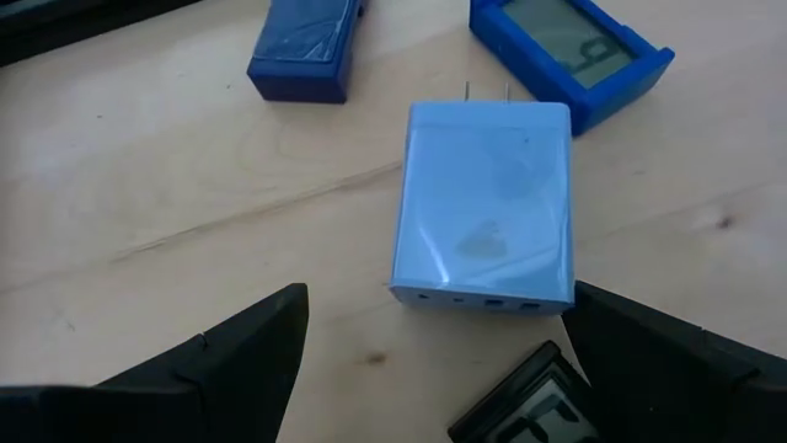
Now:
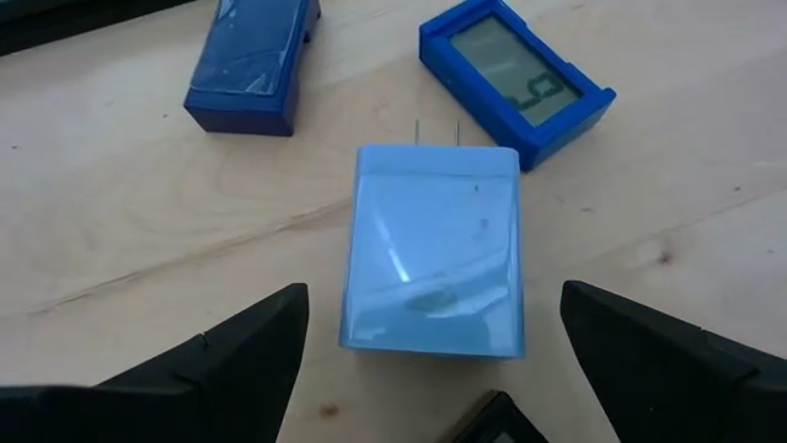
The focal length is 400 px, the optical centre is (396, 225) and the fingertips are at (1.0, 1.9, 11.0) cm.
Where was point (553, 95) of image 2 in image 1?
[607, 58]
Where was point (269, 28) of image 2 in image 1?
[327, 2]
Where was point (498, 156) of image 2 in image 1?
[549, 111]
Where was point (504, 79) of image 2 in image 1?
[556, 43]
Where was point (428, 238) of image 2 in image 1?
[479, 186]
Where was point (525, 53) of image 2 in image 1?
[578, 18]
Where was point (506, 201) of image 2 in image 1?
[556, 153]
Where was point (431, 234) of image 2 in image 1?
[481, 182]
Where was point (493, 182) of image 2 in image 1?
[544, 135]
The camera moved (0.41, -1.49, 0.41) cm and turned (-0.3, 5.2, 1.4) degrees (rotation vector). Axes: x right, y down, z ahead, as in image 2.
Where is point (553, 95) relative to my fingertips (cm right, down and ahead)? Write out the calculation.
Same point in image 1: (607, 58)
Lens distortion: small
Corrected for the turn = (607, 58) rotated by (0.3, -5.2, -1.4) degrees = (559, 58)
Shift in y = 58 - 95 = -37 px
Pixels from centre = 58 - 225 = -167 px
Depth = (focal length · move down - pixels from centre · move ahead) / shift = (400 · (-1.49) - (-167) · 0.41) / (-37) = (-596 - (-68.47)) / (-37) = -527.53 / (-37) = 14.3 cm
Right of the camera = (x - centre x) · depth / focal length = (553 - 396) · 14.3 / 400 = 5.6 cm
Down from the camera = (y - centre y) · depth / focal length = (95 - 225) · 14.3 / 400 = -4.6 cm
From the fingertips = (right, down, depth) - fingertips = (5.6, -4.6, 14.3) - (1.0, 1.9, 11.0) = (4.6, -6.5, 3.3) cm
Between the fingers? no
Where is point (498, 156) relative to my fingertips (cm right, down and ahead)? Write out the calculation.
Same point in image 1: (549, 111)
Lens distortion: small
Corrected for the turn = (549, 111) rotated by (0.3, -5.2, -1.4) degrees = (506, 109)
Shift in y = 109 - 156 = -47 px
Pixels from centre = 109 - 225 = -116 px
Depth = (focal length · move down - pixels from centre · move ahead) / shift = (400 · (-1.49) - (-116) · 0.41) / (-47) = (-596 - (-47.56)) / (-47) = -548.44 / (-47) = 11.7 cm
Right of the camera = (x - centre x) · depth / focal length = (498 - 396) · 11.7 / 400 = 3.0 cm
Down from the camera = (y - centre y) · depth / focal length = (156 - 225) · 11.7 / 400 = -2.0 cm
From the fingertips = (right, down, depth) - fingertips = (3.0, -2.0, 11.7) - (1.0, 1.9, 11.0) = (2.0, -3.9, 0.7) cm
Between the fingers? no
